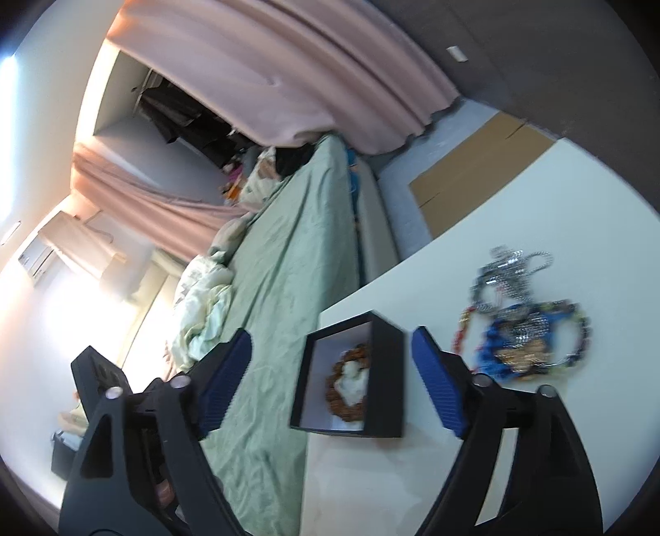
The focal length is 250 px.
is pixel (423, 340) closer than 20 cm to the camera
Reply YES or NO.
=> YES.
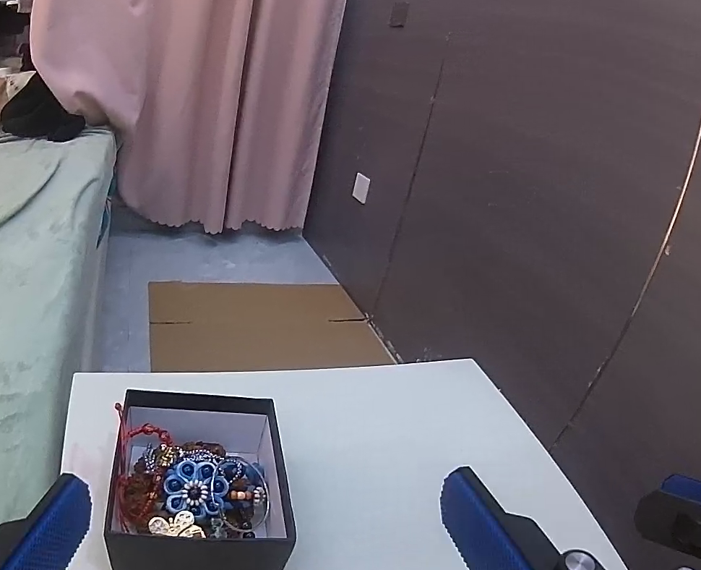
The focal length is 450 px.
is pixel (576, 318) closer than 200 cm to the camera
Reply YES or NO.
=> YES.
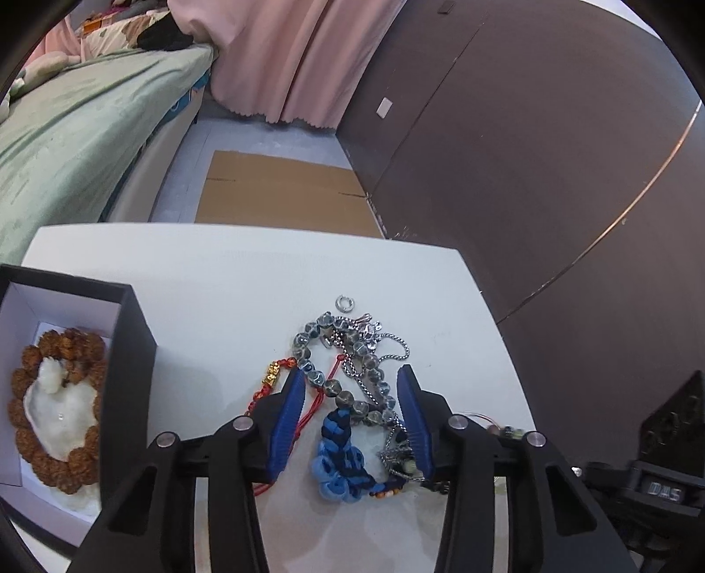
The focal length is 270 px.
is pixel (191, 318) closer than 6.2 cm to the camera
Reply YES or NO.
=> NO.
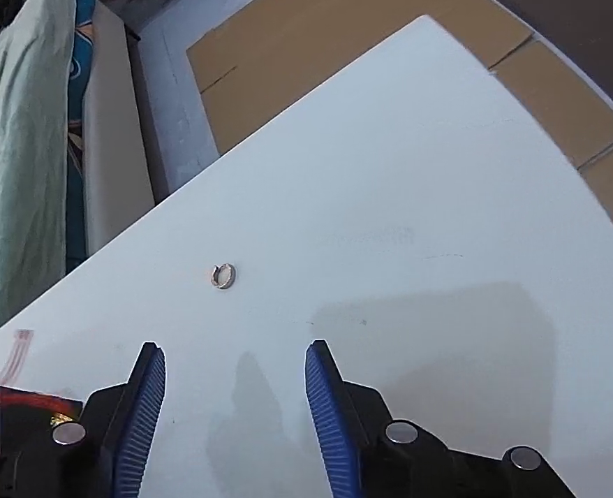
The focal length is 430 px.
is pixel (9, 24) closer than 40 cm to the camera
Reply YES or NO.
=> NO.
